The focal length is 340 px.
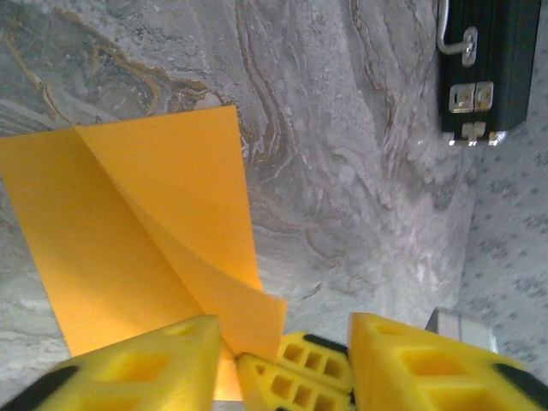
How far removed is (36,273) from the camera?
11.6cm

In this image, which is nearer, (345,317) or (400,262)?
(345,317)

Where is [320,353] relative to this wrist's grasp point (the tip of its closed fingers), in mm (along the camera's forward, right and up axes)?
(96, 23, -48)

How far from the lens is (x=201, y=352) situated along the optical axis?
0.243ft

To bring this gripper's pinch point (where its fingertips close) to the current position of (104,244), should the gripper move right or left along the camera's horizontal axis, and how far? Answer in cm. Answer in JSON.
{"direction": "left", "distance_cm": 7.0}

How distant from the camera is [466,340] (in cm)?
13.8

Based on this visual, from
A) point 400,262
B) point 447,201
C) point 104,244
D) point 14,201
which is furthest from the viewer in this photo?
point 447,201

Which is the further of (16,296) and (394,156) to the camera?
(394,156)

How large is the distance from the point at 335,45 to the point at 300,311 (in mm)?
186

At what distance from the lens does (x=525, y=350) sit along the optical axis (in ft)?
1.906

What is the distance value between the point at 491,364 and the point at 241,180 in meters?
0.140

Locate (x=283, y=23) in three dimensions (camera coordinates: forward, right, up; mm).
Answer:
(189, 3, 104)

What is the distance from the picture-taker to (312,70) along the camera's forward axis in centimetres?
21.3

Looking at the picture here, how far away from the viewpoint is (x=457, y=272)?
57.3 centimetres

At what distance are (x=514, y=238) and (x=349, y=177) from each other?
510 millimetres

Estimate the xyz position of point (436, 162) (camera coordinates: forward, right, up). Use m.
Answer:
(0.417, 0.197, 0.055)

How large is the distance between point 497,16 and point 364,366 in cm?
39.5

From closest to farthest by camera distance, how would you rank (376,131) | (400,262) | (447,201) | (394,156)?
(376,131) → (394,156) → (400,262) → (447,201)

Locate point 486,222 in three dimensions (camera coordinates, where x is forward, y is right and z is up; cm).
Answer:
(63.5, 39.7, -3.1)

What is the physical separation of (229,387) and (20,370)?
0.107 metres

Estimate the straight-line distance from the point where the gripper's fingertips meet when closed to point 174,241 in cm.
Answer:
7.9

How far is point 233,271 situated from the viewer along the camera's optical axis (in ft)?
0.609

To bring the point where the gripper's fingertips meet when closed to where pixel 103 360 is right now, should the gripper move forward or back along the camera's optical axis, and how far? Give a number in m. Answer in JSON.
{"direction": "back", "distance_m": 0.027}

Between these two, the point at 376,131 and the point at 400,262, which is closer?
the point at 376,131

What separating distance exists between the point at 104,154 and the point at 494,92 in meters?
0.378

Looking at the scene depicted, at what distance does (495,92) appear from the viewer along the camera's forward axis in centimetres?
34.6

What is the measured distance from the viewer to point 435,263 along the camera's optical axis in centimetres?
46.9
